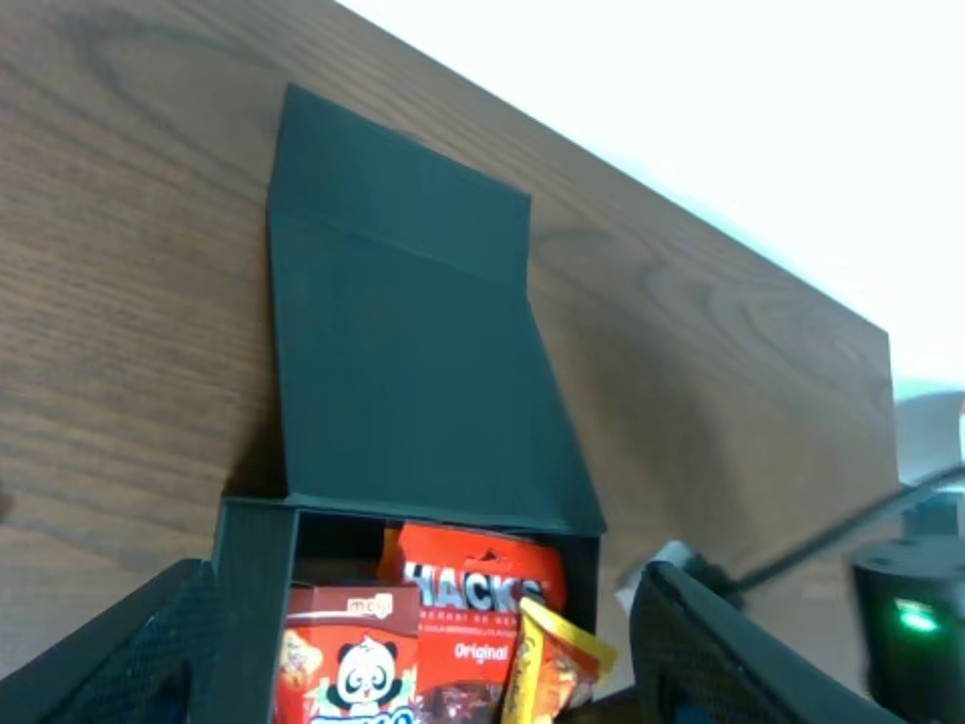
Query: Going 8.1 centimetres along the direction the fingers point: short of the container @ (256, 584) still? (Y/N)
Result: Y.
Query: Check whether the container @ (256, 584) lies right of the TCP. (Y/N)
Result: N.
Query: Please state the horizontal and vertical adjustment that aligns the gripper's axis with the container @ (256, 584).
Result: 7.1 centimetres to the left, 13.8 centimetres down.
